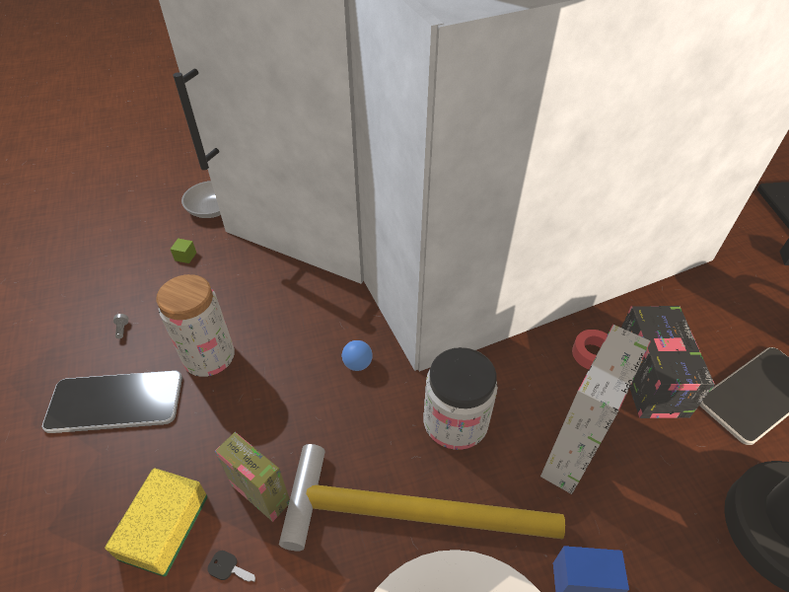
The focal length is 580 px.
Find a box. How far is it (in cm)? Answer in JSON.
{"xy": [667, 364], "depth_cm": 68.3}
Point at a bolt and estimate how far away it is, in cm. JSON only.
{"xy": [120, 324], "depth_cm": 80.3}
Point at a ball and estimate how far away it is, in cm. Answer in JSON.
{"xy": [357, 355], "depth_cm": 74.0}
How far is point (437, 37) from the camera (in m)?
0.438
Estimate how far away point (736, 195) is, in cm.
79.5
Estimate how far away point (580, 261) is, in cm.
74.5
